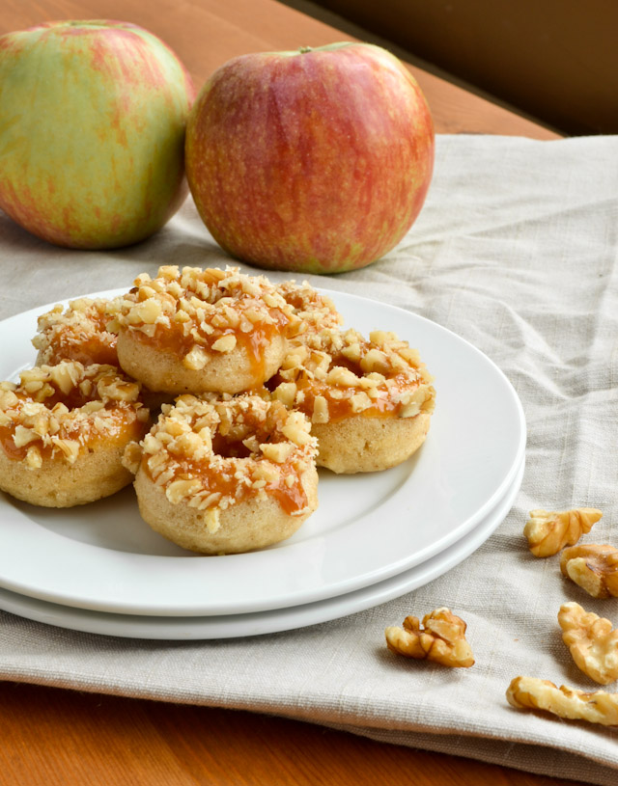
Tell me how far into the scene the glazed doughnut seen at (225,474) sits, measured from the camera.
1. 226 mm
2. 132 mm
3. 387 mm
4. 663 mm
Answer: 3
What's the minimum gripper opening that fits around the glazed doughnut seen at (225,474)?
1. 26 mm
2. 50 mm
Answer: 2
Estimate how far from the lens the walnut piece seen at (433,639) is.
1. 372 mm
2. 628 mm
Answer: 1
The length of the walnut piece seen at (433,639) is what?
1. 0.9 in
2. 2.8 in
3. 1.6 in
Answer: 1
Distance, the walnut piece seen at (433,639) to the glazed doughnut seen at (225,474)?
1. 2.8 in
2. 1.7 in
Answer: 1
